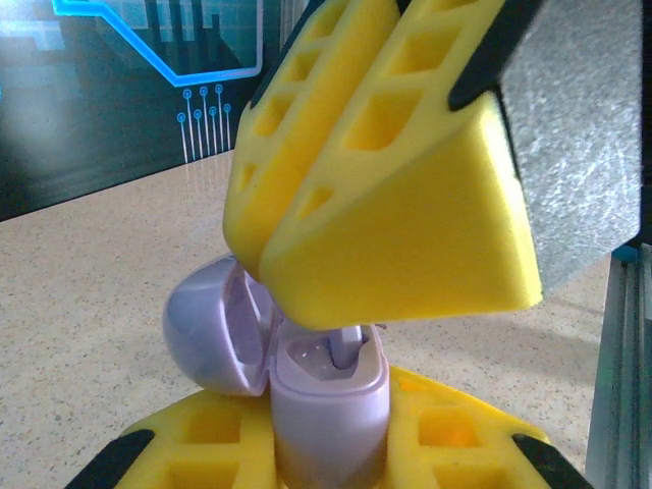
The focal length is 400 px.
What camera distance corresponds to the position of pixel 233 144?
2.759ft

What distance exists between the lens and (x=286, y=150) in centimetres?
7.0

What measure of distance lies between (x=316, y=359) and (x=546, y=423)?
0.363 meters

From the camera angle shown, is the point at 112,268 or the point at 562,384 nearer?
the point at 562,384

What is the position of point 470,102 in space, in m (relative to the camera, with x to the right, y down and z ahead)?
(0.016, -0.015, 0.043)

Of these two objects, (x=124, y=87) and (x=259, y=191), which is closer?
(x=259, y=191)

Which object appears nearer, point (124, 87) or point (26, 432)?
point (26, 432)

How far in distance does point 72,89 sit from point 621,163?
66.8 cm

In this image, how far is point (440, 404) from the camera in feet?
0.221

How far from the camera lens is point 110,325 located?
1.294 ft

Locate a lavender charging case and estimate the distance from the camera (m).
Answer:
[328, 413], 0.057 m

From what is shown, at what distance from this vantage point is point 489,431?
61mm

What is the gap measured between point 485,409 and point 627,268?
2.220ft

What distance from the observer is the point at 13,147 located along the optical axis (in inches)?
20.41

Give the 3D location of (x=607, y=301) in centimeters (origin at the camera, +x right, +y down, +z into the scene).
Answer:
(37.0, 7.5, 51.5)

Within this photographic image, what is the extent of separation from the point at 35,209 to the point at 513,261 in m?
0.681

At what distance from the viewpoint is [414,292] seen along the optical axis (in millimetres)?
57

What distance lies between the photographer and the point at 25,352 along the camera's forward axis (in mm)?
357
